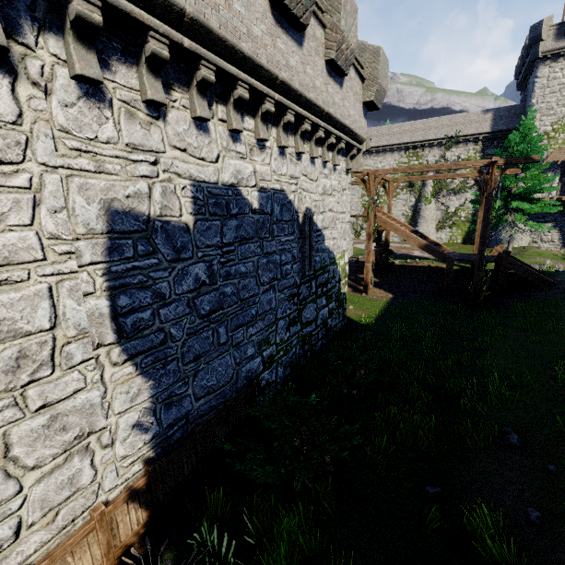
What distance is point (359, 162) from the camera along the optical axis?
1308 cm

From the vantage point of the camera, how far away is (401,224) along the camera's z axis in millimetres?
21997

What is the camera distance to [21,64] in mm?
3300

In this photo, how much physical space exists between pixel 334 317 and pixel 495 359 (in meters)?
5.94

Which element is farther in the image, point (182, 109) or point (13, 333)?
point (182, 109)

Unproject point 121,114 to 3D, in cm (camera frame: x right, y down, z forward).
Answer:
(-236, -245, 432)

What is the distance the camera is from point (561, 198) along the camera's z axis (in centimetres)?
3121

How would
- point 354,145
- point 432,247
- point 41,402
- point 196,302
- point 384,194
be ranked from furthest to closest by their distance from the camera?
point 384,194, point 432,247, point 354,145, point 196,302, point 41,402

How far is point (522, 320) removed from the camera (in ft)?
40.4

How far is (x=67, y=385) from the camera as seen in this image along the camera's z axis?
4.01m

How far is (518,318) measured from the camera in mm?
13709

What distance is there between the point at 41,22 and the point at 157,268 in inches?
130

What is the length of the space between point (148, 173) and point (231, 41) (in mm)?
2902

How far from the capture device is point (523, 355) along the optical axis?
10314 millimetres

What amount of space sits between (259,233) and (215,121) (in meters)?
2.70

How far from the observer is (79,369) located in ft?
13.5

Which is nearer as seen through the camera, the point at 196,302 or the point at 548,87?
the point at 196,302

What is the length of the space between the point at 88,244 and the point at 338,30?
887cm

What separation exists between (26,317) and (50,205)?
4.59ft

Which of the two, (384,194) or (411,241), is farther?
(384,194)

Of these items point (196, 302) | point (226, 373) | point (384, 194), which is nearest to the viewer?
point (196, 302)

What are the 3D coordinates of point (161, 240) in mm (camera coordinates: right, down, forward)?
(-2107, -737, 5123)

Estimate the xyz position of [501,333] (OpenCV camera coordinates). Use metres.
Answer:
(8.90, 2.06, 12.06)
